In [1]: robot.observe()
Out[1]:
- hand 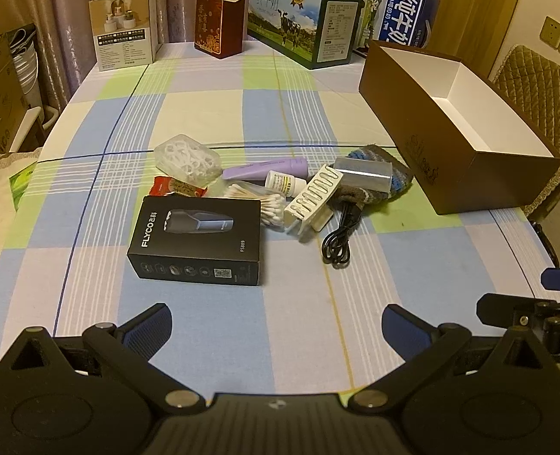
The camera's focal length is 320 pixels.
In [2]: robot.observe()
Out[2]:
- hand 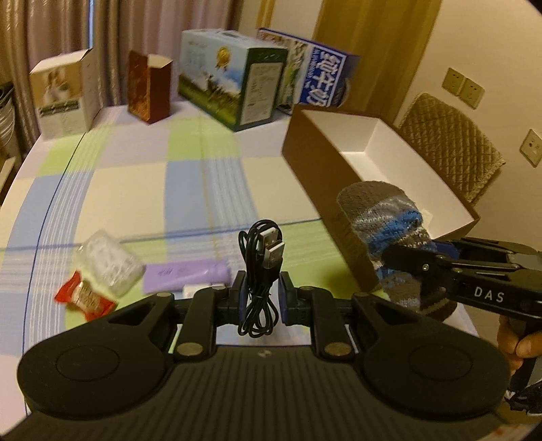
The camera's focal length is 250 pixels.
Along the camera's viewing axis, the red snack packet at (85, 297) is 22.3 centimeters out.
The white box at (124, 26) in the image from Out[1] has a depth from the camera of 51.9 centimeters.
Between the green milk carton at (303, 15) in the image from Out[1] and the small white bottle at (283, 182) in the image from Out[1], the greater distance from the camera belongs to the green milk carton.
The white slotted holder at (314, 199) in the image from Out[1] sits 34.7 centimeters from the camera.
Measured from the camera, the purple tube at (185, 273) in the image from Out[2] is 28.4 centimeters away.
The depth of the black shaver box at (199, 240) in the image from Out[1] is 29.4 centimeters.
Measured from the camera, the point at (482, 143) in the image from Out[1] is 54.8 centimeters away.
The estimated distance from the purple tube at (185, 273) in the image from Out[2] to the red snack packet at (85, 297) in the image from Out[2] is 12.8 centimeters.
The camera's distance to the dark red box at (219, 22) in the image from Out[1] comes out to 57.1 centimeters.
